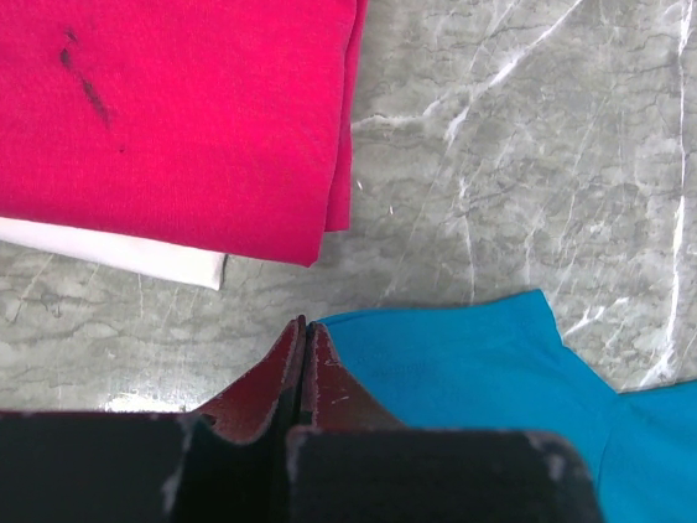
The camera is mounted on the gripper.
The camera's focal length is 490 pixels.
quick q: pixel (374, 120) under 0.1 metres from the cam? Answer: no
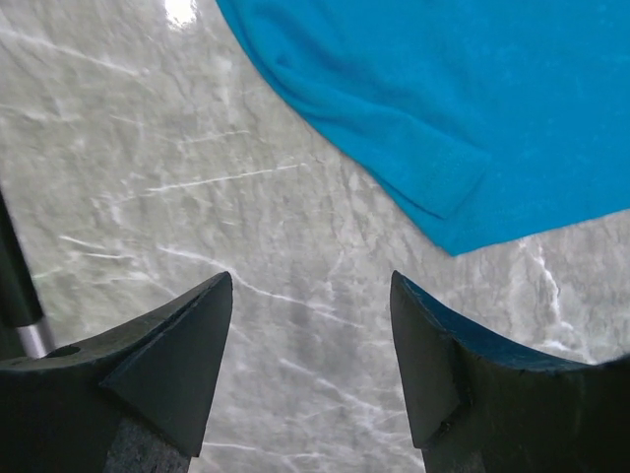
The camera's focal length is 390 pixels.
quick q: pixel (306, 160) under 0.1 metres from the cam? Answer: no
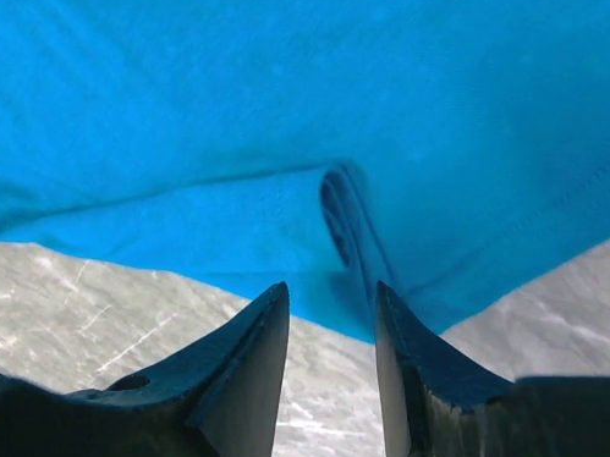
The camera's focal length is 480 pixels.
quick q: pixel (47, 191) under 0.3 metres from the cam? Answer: yes
